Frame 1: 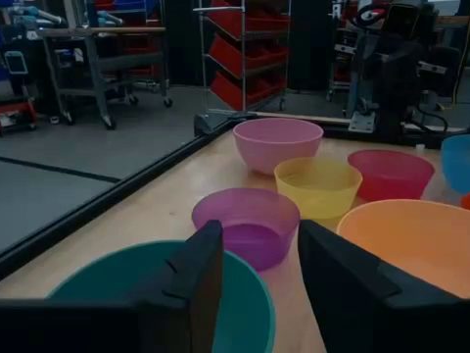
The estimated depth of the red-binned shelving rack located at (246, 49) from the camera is 3.3m.
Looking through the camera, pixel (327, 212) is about 0.4m away.
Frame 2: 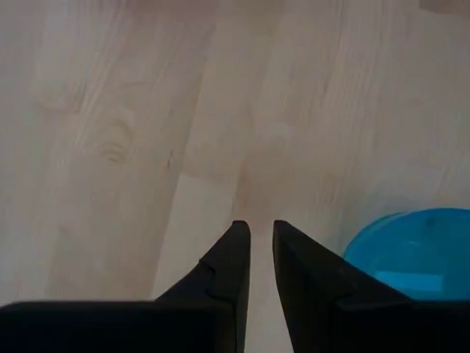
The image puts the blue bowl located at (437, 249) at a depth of 0.2m.
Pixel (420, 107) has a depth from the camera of 0.2m.
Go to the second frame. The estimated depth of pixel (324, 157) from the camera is 0.2m.
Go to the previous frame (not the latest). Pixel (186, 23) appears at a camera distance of 4.5m.
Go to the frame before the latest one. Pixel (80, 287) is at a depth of 0.2m.
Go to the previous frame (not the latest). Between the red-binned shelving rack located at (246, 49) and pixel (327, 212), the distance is 3.2m.
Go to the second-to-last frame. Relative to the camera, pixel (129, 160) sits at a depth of 2.6m.
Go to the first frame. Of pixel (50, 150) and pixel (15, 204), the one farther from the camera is pixel (50, 150).
